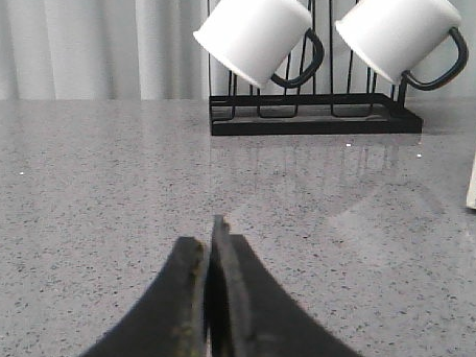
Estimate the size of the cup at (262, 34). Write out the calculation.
Actual size ~ 12.2 cm
Endpoints: (220, 1), (313, 73)
Size in pixels = sqrt((313 - 220)**2 + (73 - 1)**2) = 118 px
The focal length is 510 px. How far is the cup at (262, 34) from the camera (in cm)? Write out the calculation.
Depth = focal length * actual size / size in pixels = 510 * 12.2 / 118 = 52.7 cm
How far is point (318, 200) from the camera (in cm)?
39.7
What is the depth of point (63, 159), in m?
0.491
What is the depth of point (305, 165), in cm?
46.8
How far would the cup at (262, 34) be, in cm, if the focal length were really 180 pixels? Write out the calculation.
Depth = focal length * actual size / size in pixels = 180 * 12.2 / 118 = 18.6 cm
